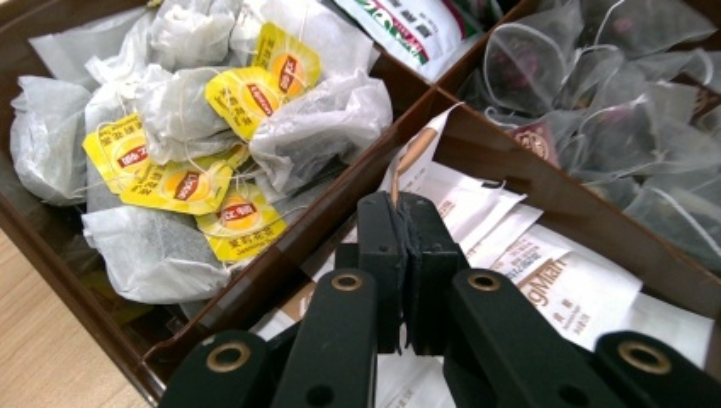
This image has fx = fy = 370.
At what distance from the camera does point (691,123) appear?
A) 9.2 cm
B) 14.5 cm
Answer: B) 14.5 cm
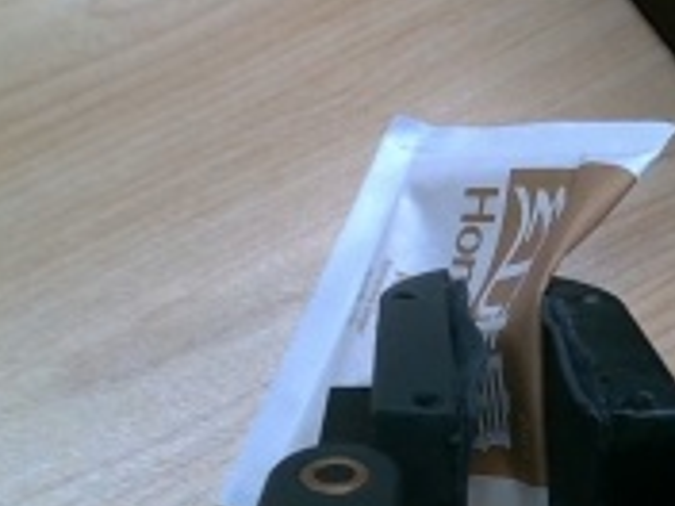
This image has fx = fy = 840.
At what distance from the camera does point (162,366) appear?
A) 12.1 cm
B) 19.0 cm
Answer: A) 12.1 cm
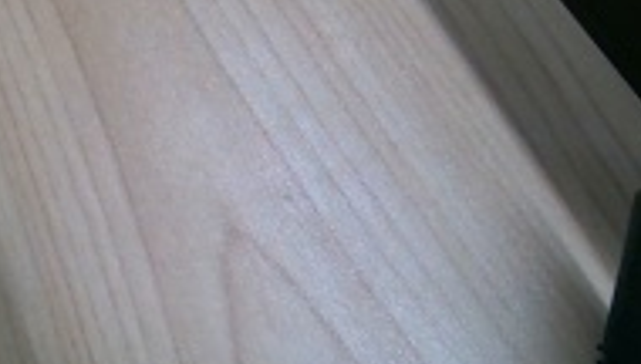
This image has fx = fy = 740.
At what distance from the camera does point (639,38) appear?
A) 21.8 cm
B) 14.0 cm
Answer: B) 14.0 cm
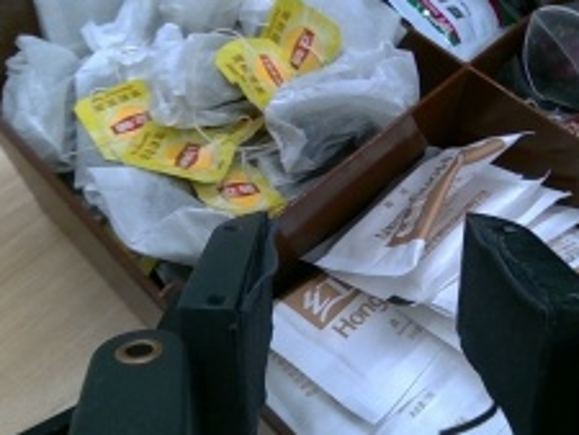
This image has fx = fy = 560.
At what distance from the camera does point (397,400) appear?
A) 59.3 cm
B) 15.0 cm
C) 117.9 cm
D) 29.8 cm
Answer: B) 15.0 cm
